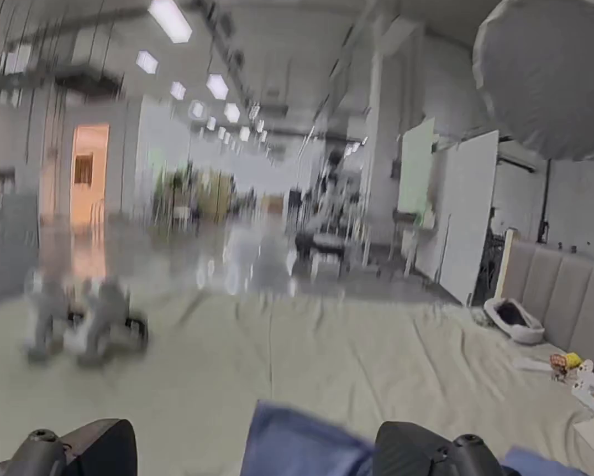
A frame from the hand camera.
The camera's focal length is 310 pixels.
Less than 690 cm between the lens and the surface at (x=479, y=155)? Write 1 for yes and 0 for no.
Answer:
1
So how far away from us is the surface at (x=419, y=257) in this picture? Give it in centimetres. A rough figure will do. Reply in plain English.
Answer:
Approximately 454 cm.
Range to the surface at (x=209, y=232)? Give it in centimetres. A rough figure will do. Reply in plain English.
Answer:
615 cm.
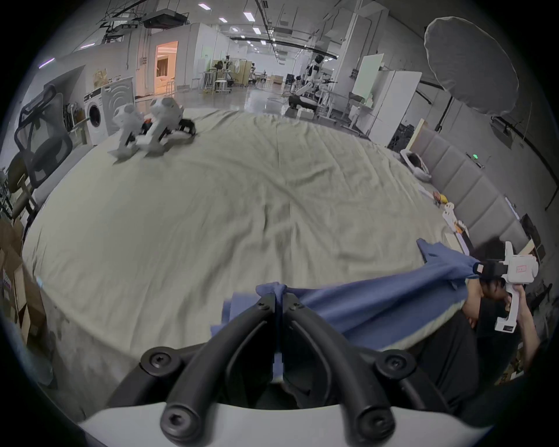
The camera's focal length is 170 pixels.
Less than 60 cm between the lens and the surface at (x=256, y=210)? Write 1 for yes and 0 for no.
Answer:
1
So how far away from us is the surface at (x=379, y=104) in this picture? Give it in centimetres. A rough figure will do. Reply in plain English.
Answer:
Approximately 247 cm.
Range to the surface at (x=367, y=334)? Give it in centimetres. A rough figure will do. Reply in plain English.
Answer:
18 cm.
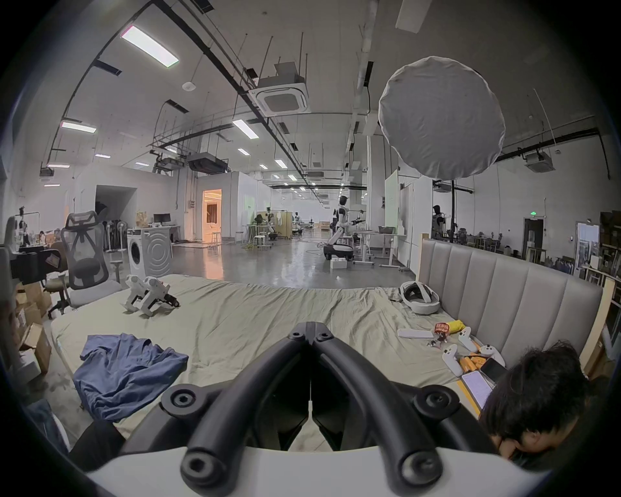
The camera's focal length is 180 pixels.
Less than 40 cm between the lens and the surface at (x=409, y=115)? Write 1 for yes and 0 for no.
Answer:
0
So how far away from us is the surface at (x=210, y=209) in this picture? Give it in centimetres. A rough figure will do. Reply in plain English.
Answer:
Approximately 724 cm.
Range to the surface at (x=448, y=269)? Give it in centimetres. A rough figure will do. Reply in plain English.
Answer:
77 cm.
